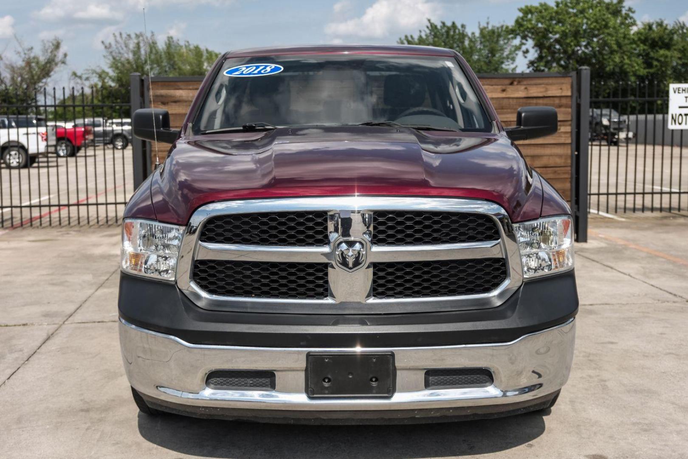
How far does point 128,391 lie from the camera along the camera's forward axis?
4344 millimetres

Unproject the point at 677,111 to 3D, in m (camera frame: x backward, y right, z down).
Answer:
(-11.43, 4.84, -1.72)

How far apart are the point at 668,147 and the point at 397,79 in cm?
3584

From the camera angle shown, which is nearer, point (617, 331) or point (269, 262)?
point (269, 262)

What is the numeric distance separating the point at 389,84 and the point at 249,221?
1853mm

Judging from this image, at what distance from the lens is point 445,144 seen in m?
3.72

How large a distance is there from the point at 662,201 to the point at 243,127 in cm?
1128

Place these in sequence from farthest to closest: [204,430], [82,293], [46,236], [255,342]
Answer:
1. [46,236]
2. [82,293]
3. [204,430]
4. [255,342]

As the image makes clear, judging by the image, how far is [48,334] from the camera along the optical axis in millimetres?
5562

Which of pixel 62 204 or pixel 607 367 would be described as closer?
pixel 607 367

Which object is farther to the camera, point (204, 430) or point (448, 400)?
point (204, 430)

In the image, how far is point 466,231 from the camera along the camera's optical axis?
3072 mm

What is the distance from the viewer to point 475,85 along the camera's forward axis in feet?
15.4

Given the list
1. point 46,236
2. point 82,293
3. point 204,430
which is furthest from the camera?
point 46,236

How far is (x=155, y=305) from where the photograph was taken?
10.2ft

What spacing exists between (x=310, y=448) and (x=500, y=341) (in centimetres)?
106

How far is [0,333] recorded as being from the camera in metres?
5.60

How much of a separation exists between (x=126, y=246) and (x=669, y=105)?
990 cm

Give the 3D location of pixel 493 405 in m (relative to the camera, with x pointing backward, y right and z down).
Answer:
(-3.10, 0.59, 0.69)

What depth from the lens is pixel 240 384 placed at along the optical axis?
3043mm

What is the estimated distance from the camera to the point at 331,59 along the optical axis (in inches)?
187

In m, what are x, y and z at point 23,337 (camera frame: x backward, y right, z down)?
(-5.49, -2.23, 0.75)

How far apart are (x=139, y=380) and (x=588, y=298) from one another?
14.2 ft
